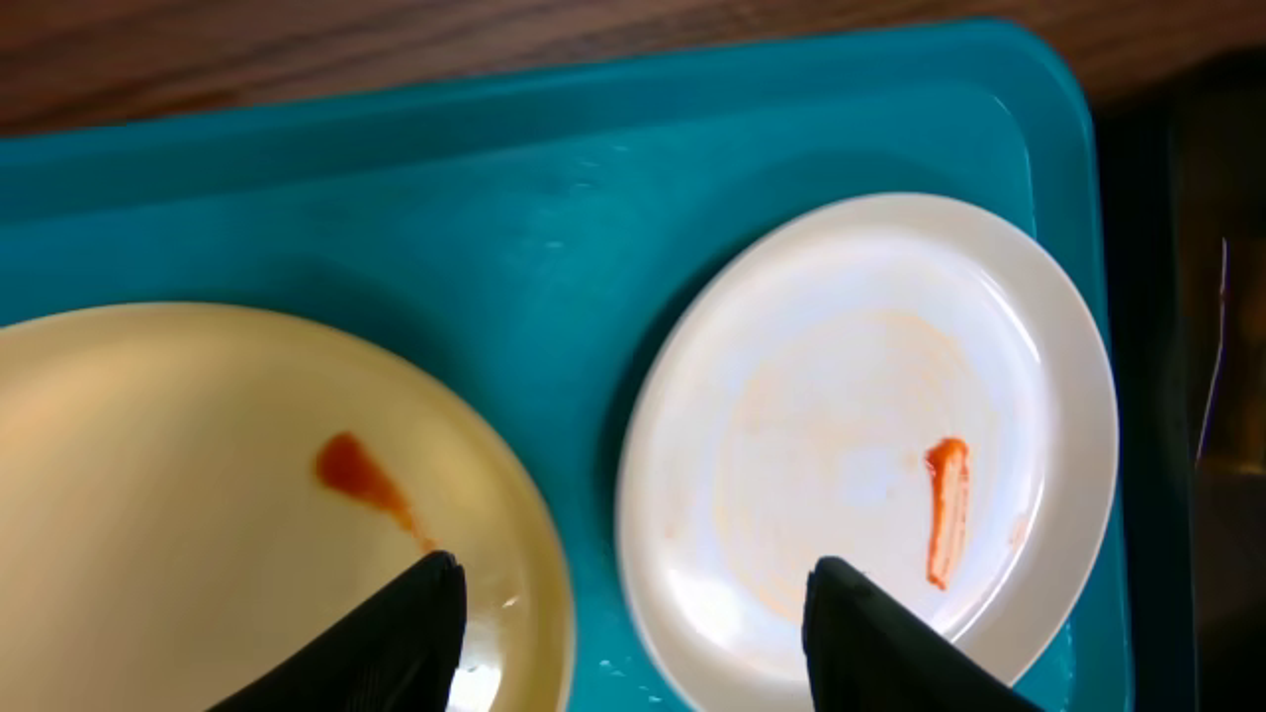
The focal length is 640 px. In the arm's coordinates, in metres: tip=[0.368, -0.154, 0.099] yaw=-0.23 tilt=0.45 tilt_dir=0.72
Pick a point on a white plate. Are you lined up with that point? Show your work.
White plate: at (853, 438)
Going straight down, the gripper lands at: (538, 435)
Offset right in the picture ≈ 0.108 m
Offset up in the picture ≈ -0.005 m
Picture right, in the arm's axes = (cos(yaw), sin(yaw)) = (cos(-0.23), sin(-0.23)) = (0.974, -0.228)
Picture up, in the arm's axes = (-sin(yaw), cos(yaw)) = (0.228, 0.974)
Move = offset right × picture right + offset up × picture up = 0.108 × (0.974, -0.228) + (-0.005) × (0.228, 0.974) = (0.104, -0.029) m
Target = tip + move = (0.368, -0.154) + (0.104, -0.029) = (0.472, -0.183) m
Length of the move = √(0.104² + (-0.029)²) = 0.108 m
Lined up (within 0.02 m)? 0.108 ≥ 0.02, so no
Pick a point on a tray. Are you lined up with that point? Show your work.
Tray: at (574, 218)
Going straight down, the gripper lands at: (538, 435)
Offset right in the picture ≈ 0.010 m
Offset up in the picture ≈ 0.066 m
Picture right, in the arm's axes = (cos(yaw), sin(yaw)) = (cos(-0.23), sin(-0.23)) = (0.974, -0.228)
Picture up, in the arm's axes = (-sin(yaw), cos(yaw)) = (0.228, 0.974)
Move = offset right × picture right + offset up × picture up = 0.010 × (0.974, -0.228) + 0.066 × (0.228, 0.974) = (0.025, 0.062) m
Target = tip + move = (0.368, -0.154) + (0.025, 0.062) = (0.393, -0.092) m
Length of the move = √(0.025² + 0.062²) = 0.067 m
Lined up (within 0.02 m)? 0.067 ≥ 0.02, so no
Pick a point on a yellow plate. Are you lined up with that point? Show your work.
Yellow plate: at (198, 497)
Going straight down, the gripper lands at: (538, 435)
Offset right in the picture ≈ -0.092 m
Offset up in the picture ≈ -0.012 m
Picture right, in the arm's axes = (cos(yaw), sin(yaw)) = (cos(-0.23), sin(-0.23)) = (0.974, -0.228)
Picture up, in the arm's axes = (-sin(yaw), cos(yaw)) = (0.228, 0.974)
Move = offset right × picture right + offset up × picture up = -0.092 × (0.974, -0.228) + (-0.012) × (0.228, 0.974) = (-0.092, 0.009) m
Target = tip + move = (0.368, -0.154) + (-0.092, 0.009) = (0.276, -0.145) m
Length of the move = √((-0.092)² + 0.009²) = 0.092 m
Lined up (within 0.02 m)? 0.092 ≥ 0.02, so no
